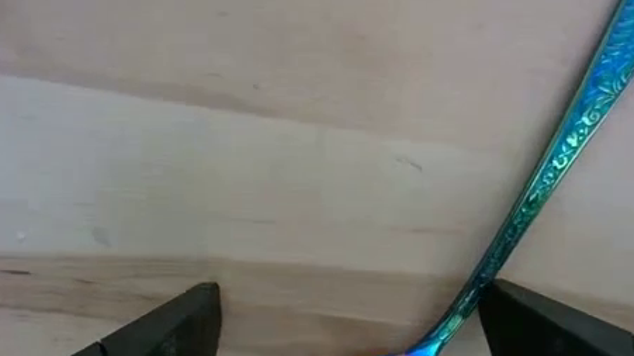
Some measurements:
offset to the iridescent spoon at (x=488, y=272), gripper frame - right: 33 millimetres, up: 4 millimetres, forward: 10 millimetres
